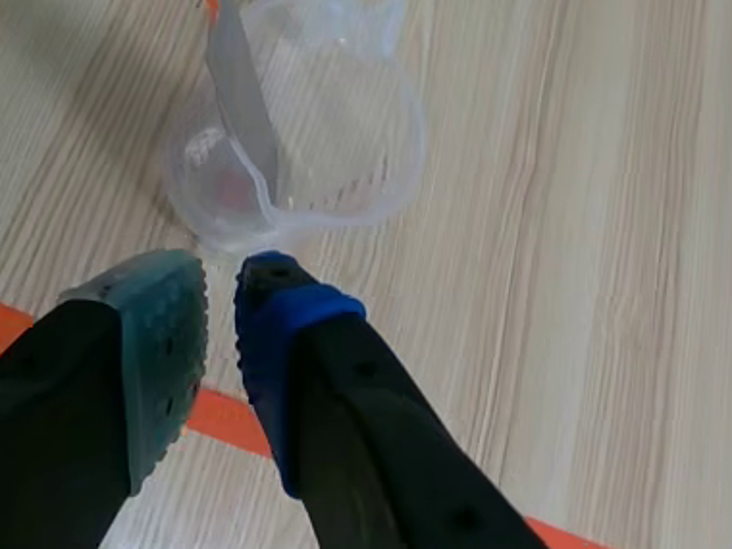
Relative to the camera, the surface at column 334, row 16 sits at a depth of 404 millimeters.
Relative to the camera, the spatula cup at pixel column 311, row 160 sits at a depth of 375 millimeters.
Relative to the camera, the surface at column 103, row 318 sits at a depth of 93 millimeters.
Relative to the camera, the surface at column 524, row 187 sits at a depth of 459 millimeters.
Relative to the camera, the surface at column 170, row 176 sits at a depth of 329 millimeters.
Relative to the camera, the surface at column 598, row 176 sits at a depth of 499 millimeters.
